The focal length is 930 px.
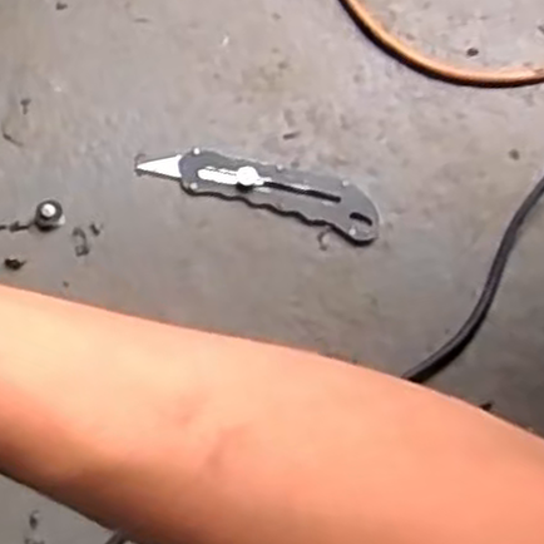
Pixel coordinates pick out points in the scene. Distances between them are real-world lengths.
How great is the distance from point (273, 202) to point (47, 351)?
1.235 feet

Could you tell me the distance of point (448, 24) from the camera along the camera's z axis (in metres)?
0.677

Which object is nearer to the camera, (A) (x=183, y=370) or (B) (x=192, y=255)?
(A) (x=183, y=370)

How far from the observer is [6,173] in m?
0.606

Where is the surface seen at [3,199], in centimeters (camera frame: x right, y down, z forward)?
(-17.8, -4.7, 59.7)

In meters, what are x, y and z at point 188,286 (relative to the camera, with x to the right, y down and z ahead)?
(-0.054, 0.009, 0.596)

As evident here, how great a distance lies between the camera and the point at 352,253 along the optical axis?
1.994 ft

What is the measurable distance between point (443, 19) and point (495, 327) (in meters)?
0.232

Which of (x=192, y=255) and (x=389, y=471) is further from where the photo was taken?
(x=192, y=255)

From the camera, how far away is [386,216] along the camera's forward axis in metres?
0.620

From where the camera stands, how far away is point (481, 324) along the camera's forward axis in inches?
23.51

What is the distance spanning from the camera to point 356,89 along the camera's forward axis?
2.137 feet

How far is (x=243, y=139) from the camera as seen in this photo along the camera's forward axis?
24.95 inches

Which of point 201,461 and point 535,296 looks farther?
point 535,296

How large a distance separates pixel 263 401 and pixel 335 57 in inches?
17.34

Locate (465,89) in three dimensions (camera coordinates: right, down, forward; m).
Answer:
(0.134, -0.128, 0.656)

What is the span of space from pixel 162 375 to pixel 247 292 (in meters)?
0.336

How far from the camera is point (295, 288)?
0.594 metres

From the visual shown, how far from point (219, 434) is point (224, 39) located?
0.454 metres

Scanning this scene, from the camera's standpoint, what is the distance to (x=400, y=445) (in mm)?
266

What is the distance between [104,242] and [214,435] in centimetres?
36.0
